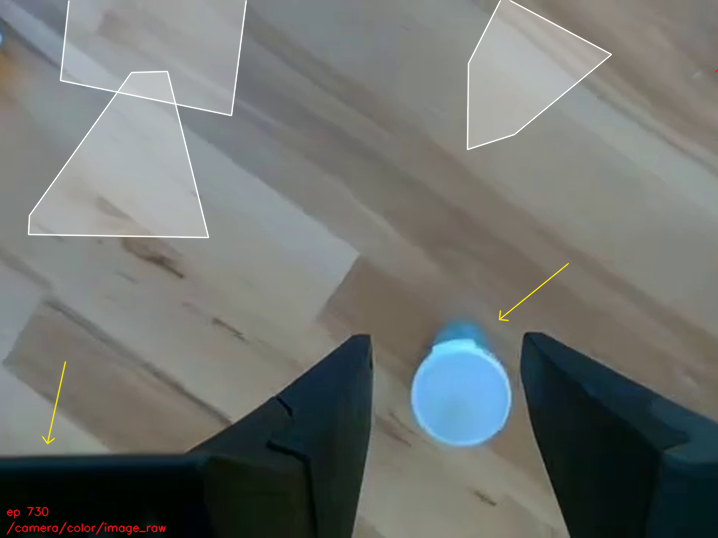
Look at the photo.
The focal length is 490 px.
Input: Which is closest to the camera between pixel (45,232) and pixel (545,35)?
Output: Pixel (545,35).
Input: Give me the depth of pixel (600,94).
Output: Approx. 17.3 cm.
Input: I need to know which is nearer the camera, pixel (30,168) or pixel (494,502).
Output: Pixel (494,502).
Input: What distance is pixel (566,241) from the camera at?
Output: Approx. 17.8 cm.
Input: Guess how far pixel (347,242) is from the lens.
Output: Approx. 19.5 cm.
